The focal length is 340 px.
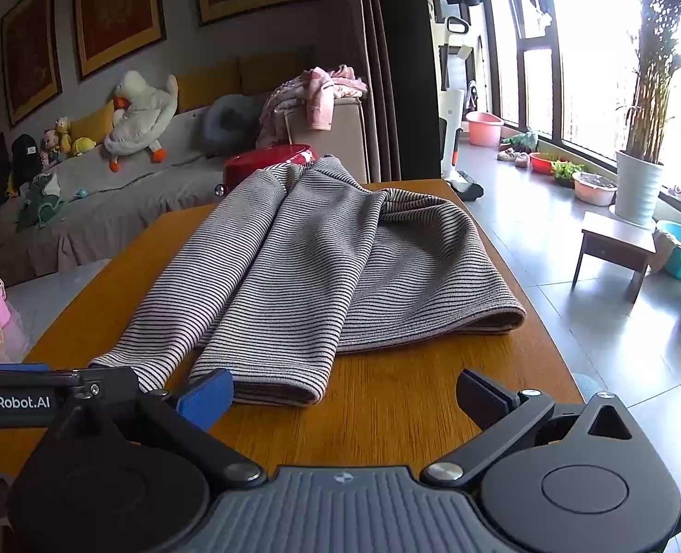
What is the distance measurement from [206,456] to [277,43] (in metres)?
1.947

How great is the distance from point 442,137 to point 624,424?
192.4cm

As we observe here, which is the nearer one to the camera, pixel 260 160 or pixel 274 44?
pixel 260 160

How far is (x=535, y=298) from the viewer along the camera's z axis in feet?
3.607

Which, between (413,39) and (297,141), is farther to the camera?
(413,39)

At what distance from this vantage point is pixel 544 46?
6.939ft

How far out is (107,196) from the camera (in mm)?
1325

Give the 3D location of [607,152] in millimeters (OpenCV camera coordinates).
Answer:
(1977, -949, 1863)

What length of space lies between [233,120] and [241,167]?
88.8 cm

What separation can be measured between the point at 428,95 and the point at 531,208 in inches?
35.94

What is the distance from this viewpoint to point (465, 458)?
0.060 meters

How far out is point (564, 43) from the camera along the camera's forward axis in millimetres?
1866

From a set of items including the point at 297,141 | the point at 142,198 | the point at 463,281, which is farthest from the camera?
the point at 142,198

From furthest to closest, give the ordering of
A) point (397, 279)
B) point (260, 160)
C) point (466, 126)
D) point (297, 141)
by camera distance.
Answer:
point (466, 126) > point (297, 141) > point (260, 160) > point (397, 279)

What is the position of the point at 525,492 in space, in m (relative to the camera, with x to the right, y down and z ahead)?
(0.033, 0.038, 0.045)

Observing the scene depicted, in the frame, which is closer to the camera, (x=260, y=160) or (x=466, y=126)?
(x=260, y=160)

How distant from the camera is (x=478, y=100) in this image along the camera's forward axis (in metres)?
3.512

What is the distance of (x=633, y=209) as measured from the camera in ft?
4.166

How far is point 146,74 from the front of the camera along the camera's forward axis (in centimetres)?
152.1

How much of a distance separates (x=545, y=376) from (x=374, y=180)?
108.0cm

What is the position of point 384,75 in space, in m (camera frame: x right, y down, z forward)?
(0.156, -0.727, 1.079)

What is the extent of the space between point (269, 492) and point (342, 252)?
0.261m

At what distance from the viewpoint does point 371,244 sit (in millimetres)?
326
